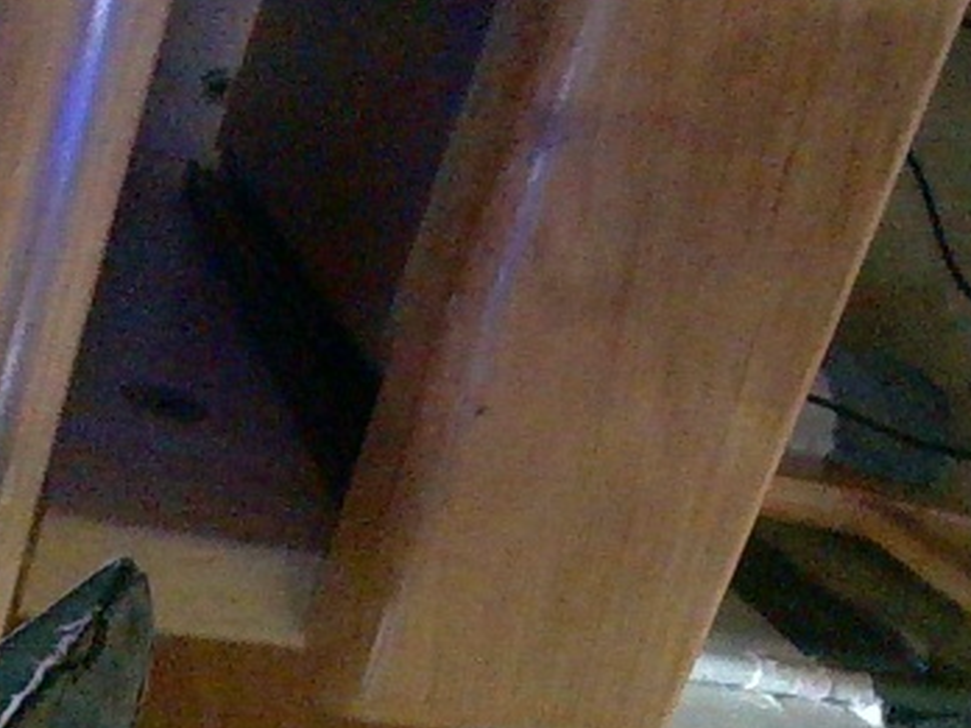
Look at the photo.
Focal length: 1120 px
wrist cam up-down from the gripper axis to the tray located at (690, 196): Up by 25 mm.
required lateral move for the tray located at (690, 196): Right.
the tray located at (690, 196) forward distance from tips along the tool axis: 38 mm.
